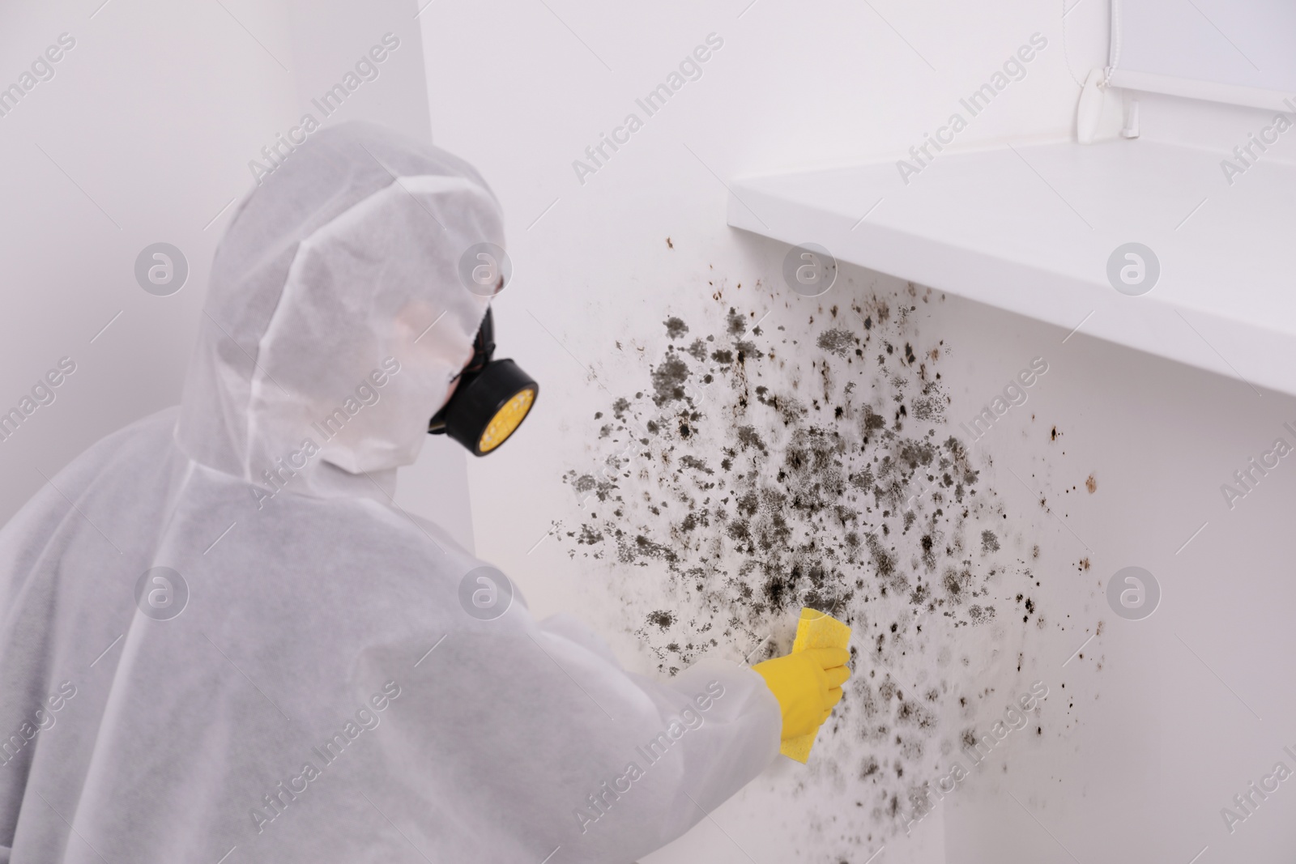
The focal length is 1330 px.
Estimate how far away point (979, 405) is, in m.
1.526
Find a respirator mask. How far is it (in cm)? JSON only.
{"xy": [486, 397], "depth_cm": 98.6}
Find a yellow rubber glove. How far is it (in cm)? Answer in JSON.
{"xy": [807, 687], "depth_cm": 132.6}
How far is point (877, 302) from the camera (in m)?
1.436
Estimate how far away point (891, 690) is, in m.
1.526
